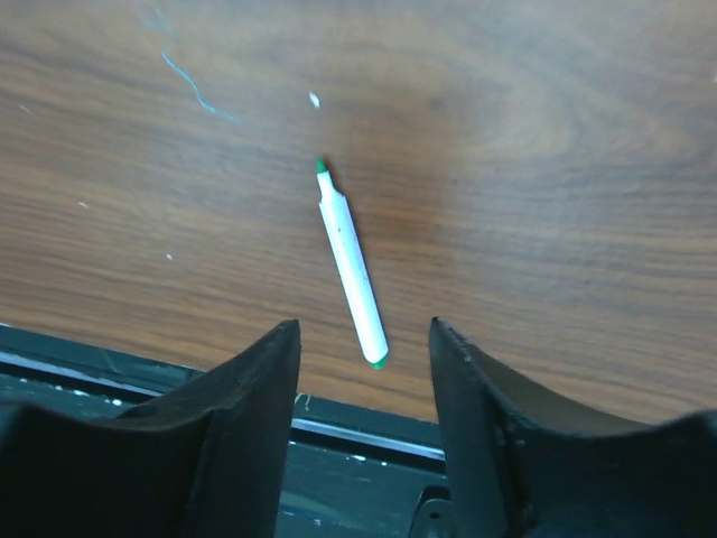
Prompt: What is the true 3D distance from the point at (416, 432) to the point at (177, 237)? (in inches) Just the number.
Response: 6.9

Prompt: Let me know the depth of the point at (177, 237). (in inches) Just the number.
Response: 8.8

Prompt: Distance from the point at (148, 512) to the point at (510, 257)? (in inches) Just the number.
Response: 7.4

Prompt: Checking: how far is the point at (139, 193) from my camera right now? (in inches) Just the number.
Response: 8.5

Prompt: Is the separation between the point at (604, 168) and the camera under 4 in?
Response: No.

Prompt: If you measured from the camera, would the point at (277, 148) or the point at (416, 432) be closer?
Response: point at (277, 148)

